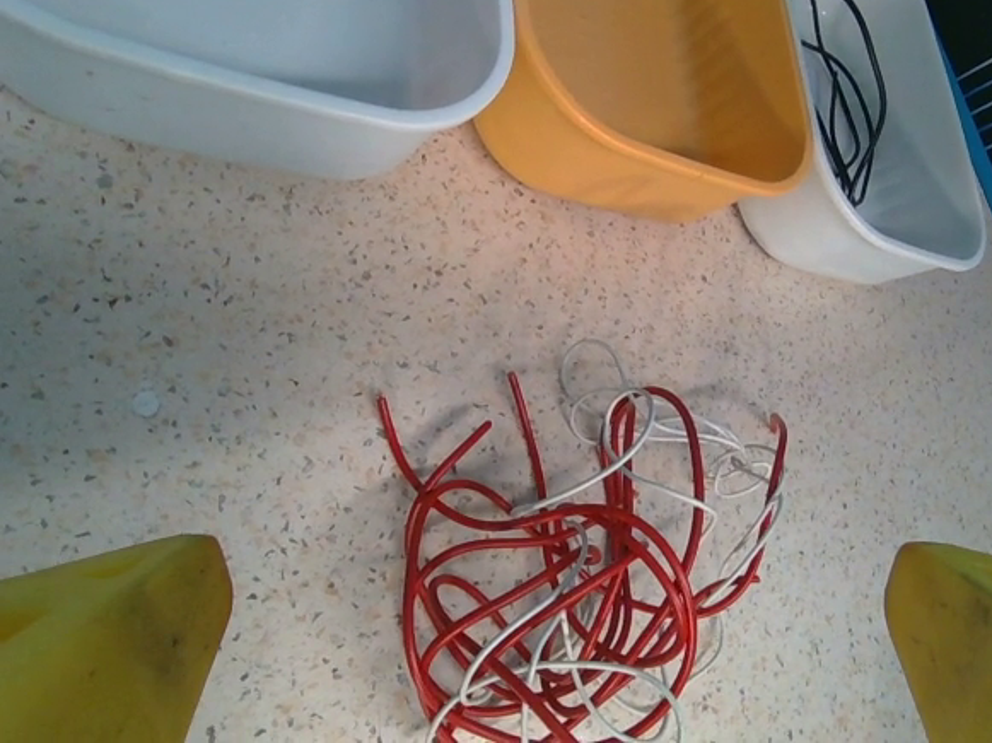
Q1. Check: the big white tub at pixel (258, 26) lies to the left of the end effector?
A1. Yes

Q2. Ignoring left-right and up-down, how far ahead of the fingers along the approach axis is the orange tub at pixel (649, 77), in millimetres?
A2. Looks like 317 mm.

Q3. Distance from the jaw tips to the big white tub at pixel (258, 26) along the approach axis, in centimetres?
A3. 20.0 cm forward.

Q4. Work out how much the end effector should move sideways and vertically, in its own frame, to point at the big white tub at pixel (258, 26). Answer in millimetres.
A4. Shift 112 mm to the left and 63 mm up.

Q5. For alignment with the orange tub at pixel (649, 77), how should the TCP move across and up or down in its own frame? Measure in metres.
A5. Aligning the claw with the orange tub at pixel (649, 77) in gripper coordinates takes 0.049 m to the right and 0.032 m up.

